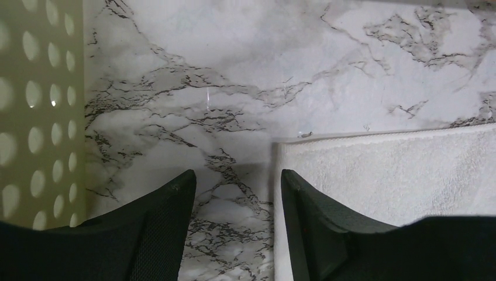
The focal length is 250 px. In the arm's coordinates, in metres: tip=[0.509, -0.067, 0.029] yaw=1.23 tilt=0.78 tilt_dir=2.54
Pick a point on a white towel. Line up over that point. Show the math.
White towel: at (403, 177)
Going straight down, the gripper lands at: (234, 171)
Error right in the picture ≈ 0.132 m
Error up in the picture ≈ -0.013 m
Picture right, in the arm's axes = (cos(yaw), sin(yaw)) = (cos(1.23), sin(1.23)) = (0.334, 0.942)
Picture up, in the arm's axes = (-sin(yaw), cos(yaw)) = (-0.942, 0.334)
Move = error right × picture right + error up × picture up = 0.132 × (0.334, 0.942) + (-0.013) × (-0.942, 0.334) = (0.056, 0.120) m
New position = tip + move = (0.509, -0.067) + (0.056, 0.120) = (0.565, 0.053) m
Length of the move = √(0.056² + 0.120²) = 0.132 m
Lined up already (within 0.02 m)? 0.132 ≥ 0.02, so no
